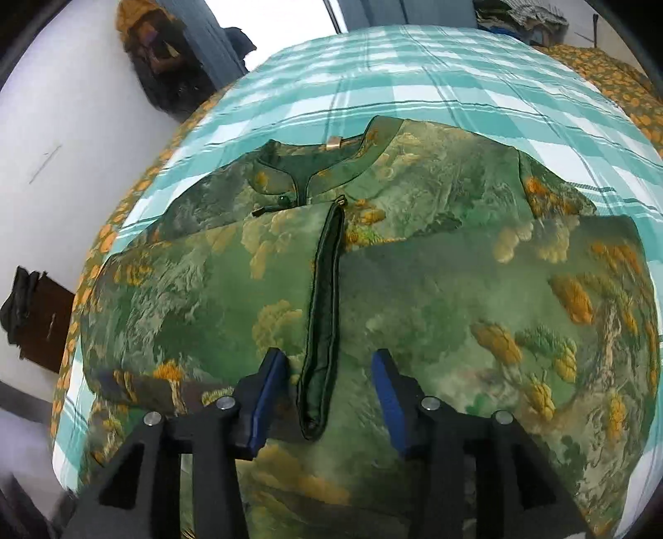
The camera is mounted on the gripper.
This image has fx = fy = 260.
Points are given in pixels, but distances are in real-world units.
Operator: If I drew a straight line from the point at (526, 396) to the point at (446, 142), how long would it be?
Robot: 0.194 meters
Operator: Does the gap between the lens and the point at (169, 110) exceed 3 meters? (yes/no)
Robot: No
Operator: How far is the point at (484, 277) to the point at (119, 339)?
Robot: 0.281 meters
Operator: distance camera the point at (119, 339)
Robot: 0.172 meters
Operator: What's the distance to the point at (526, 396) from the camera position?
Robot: 0.077 meters
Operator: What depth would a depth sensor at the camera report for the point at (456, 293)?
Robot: 0.112 meters
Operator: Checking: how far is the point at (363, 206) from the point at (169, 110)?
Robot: 2.365 meters
